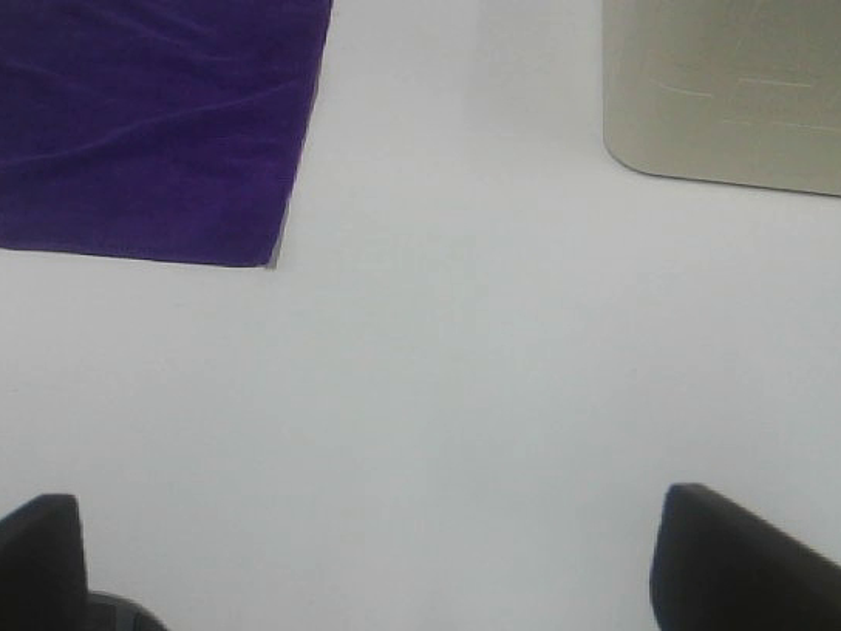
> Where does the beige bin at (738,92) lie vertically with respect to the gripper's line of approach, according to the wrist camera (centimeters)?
A correction of 5.0 cm up.
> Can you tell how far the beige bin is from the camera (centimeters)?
Roughly 41.4 cm.
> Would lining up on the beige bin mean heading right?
Yes.
